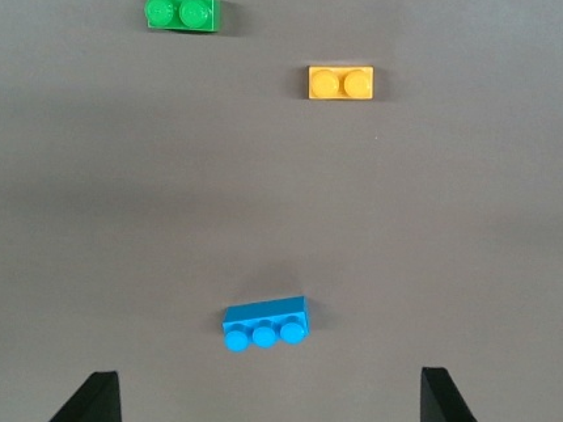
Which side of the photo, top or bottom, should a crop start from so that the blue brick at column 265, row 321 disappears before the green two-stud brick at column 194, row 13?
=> bottom
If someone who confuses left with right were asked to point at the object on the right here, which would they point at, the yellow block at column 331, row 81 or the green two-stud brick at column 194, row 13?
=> the green two-stud brick
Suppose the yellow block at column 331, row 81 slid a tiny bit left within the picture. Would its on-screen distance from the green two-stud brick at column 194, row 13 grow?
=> no
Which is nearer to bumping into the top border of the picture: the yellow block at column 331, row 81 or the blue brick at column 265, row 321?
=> the yellow block
